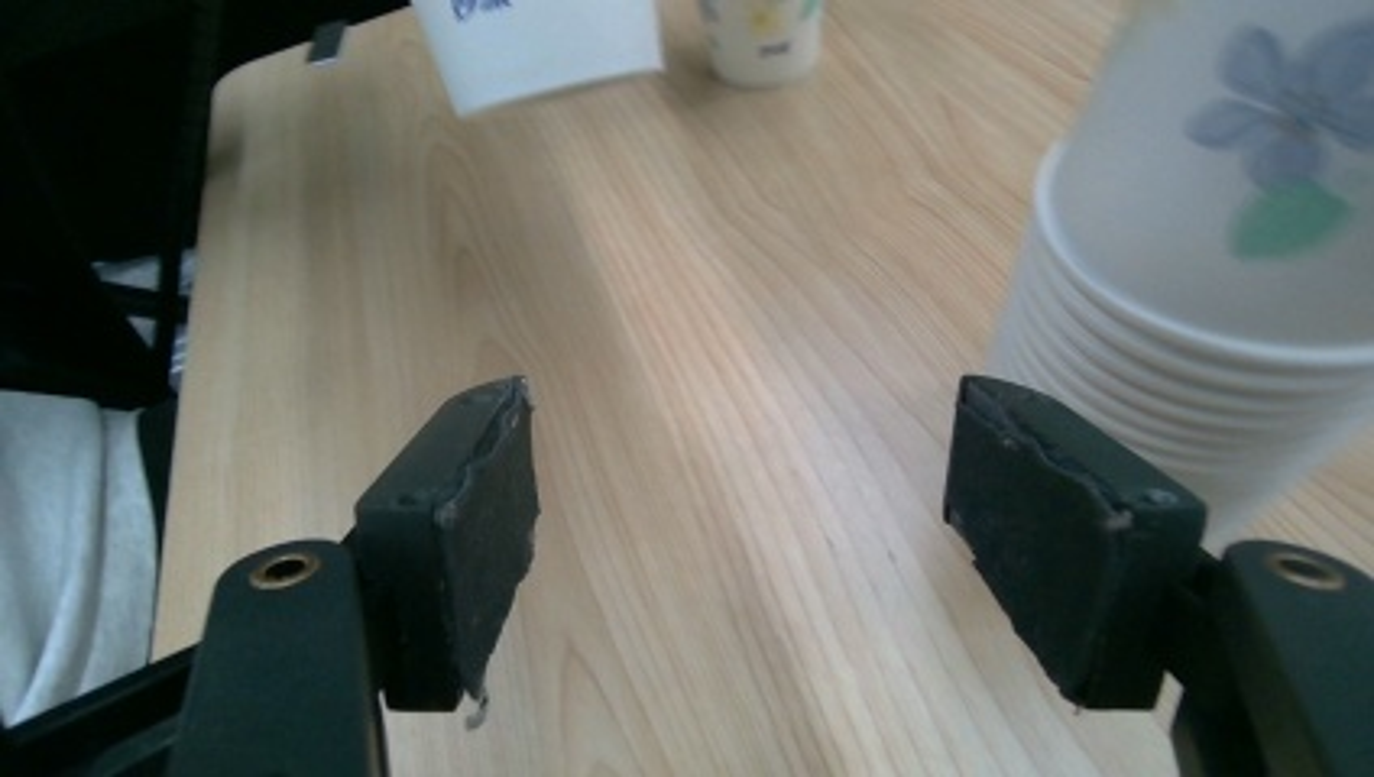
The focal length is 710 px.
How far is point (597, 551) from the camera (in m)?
0.214
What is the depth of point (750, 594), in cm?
19.9
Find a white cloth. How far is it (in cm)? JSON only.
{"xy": [79, 542], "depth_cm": 25.9}
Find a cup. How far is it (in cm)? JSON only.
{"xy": [769, 40], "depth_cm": 32.2}
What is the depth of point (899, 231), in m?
0.272
